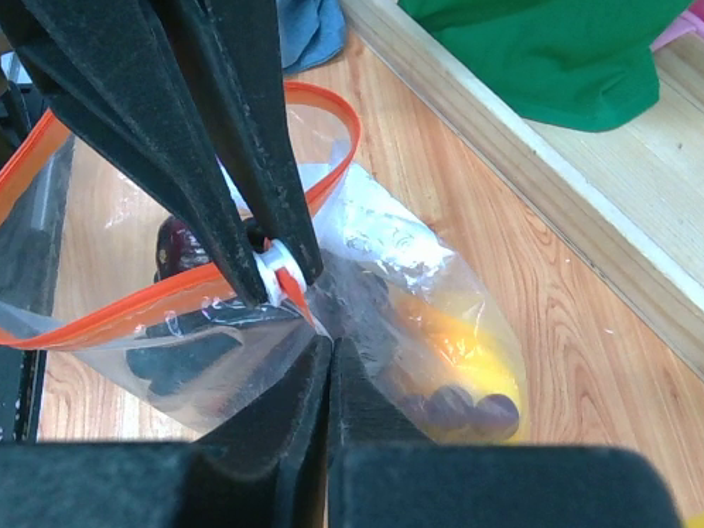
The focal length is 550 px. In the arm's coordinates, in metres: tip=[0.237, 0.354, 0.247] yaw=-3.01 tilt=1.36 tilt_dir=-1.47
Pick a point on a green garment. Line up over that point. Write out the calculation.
Green garment: at (553, 21)
Going straight down, the gripper lands at: (305, 480)
Error right in the image ≈ 0.197 m
Error up in the image ≈ 0.369 m
Image right, in the arm's axes = (cos(yaw), sin(yaw)) = (cos(-3.01), sin(-3.01)) = (-0.991, -0.131)
Image up, in the arm's axes = (-sin(yaw), cos(yaw)) = (0.131, -0.991)
Move = error right × image right + error up × image up = 0.197 × (-0.991, -0.131) + 0.369 × (0.131, -0.991) = (-0.147, -0.391) m
New position = tip + move = (0.237, 0.354) + (-0.147, -0.391) = (0.090, -0.037) m
Distance to move = √((-0.147)² + (-0.391)²) = 0.418 m
Lined up already (within 0.02 m)? 0.418 ≥ 0.02, so no
